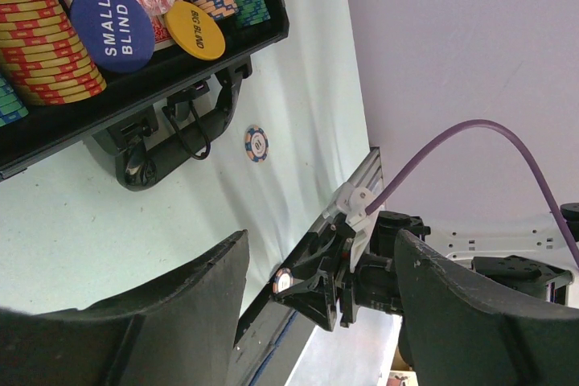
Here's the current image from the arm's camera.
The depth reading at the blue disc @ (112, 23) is 8 in.
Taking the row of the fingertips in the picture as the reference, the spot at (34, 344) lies below it.
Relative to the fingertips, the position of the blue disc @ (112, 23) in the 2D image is higher.
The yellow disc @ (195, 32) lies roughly 8 in from the fingertips.
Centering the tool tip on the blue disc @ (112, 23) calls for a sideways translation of 5 in to the left.
